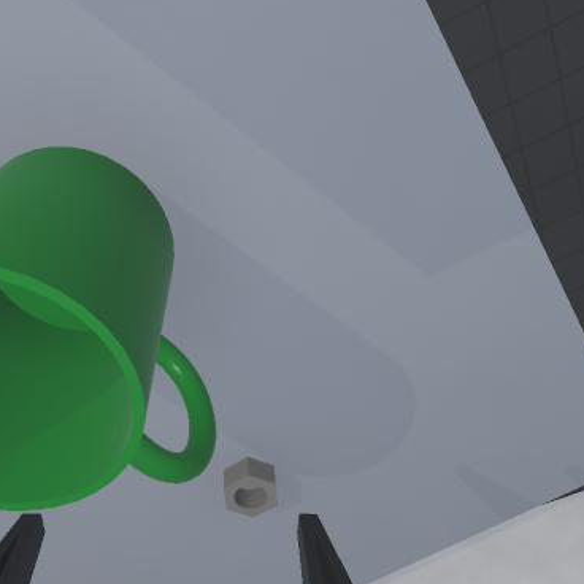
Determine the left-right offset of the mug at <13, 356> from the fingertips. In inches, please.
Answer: left 3
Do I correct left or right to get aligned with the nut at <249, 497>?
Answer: right
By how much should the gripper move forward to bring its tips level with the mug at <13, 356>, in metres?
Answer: 0.11
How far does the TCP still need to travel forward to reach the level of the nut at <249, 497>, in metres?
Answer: 0.14
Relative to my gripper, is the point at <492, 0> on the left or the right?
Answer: right
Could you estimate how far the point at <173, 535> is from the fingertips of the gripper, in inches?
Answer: 9
